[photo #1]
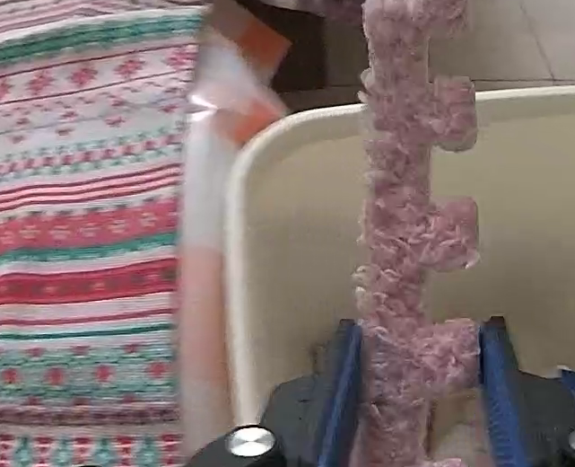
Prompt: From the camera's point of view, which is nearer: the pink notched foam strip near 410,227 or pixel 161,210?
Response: the pink notched foam strip near 410,227

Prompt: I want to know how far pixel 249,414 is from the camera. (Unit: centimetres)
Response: 18.3cm

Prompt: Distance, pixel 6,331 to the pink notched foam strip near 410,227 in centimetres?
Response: 17.9cm

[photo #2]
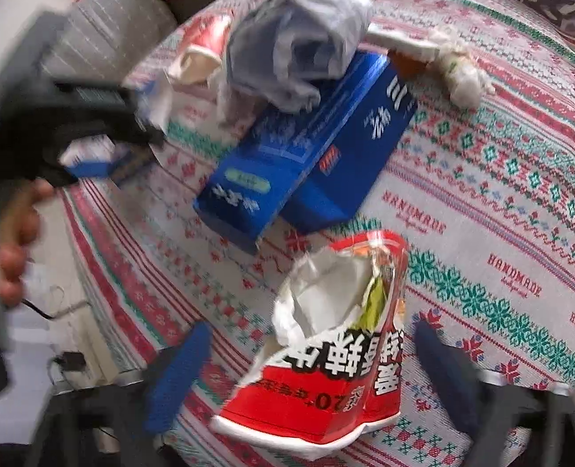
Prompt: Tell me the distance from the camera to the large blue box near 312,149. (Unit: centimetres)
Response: 13.0cm

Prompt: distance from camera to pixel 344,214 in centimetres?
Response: 14.5cm

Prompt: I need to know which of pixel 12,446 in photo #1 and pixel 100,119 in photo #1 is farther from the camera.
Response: pixel 100,119 in photo #1

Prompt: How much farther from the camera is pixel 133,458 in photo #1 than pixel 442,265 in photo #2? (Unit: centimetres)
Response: 5.1cm

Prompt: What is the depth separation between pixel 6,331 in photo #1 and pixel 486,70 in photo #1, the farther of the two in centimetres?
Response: 40.7cm

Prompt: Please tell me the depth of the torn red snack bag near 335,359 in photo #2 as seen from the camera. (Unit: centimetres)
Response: 8.1cm

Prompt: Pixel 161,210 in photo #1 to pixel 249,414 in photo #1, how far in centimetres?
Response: 9.2cm

